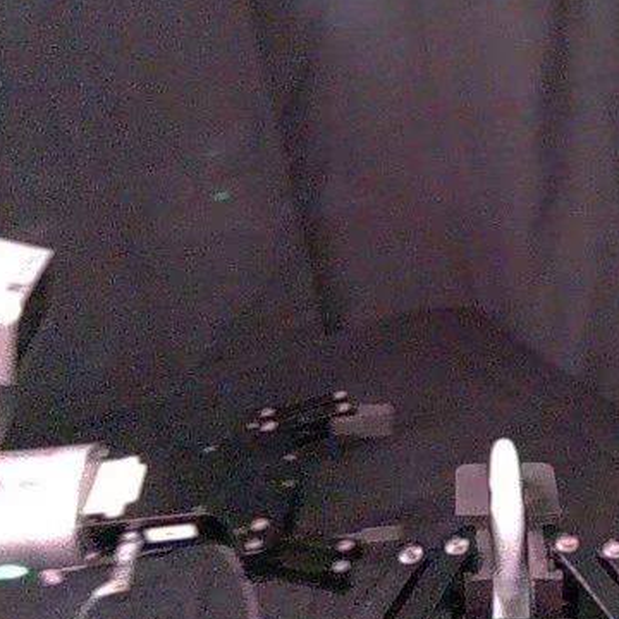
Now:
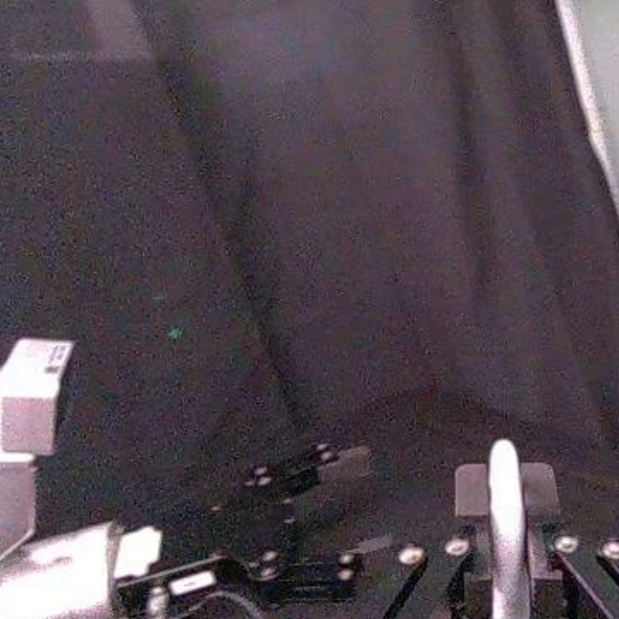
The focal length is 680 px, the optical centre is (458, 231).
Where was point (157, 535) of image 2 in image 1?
[141, 469]
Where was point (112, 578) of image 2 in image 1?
[82, 514]
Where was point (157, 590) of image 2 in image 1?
[130, 535]
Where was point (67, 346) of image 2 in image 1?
[43, 254]
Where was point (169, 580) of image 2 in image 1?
[145, 527]
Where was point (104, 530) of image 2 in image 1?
[83, 452]
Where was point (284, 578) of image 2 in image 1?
[271, 556]
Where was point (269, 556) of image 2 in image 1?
[258, 524]
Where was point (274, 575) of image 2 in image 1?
[260, 549]
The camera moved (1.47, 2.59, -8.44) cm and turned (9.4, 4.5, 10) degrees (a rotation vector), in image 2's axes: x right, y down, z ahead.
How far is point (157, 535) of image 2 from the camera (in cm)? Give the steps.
In image 1: (141, 469)
Lens distortion: small
Without the rotation = (141, 469) rotated by (-9.4, -4.5, -10) degrees = (106, 681)
Shift in y = 681 − 535 = 146 px
Pixels from centre = 681 − 231 = 450 px
Depth = (focal length × move down − pixels from centre × move ahead) ÷ shift = (680 × 2.59 − 450 × (-8.44)) ÷ 146 = (1761.2 − (-3798)) ÷ 146 = 5559.2 ÷ 146 = 38.1 cm
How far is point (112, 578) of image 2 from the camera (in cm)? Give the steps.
In image 1: (82, 514)
Lens distortion: small
Without the rotation = (82, 514) rotated by (-9.4, -4.5, -10) degrees = (41, 752)
Shift in y = 752 − 578 = 174 px
Pixels from centre = 752 − 231 = 521 px
Depth = (focal length × move down − pixels from centre × move ahead) ÷ shift = (680 × 2.59 − 521 × (-8.44)) ÷ 174 = (1761.2 − (-4397.24)) ÷ 174 = 6158.44 ÷ 174 = 35.4 cm
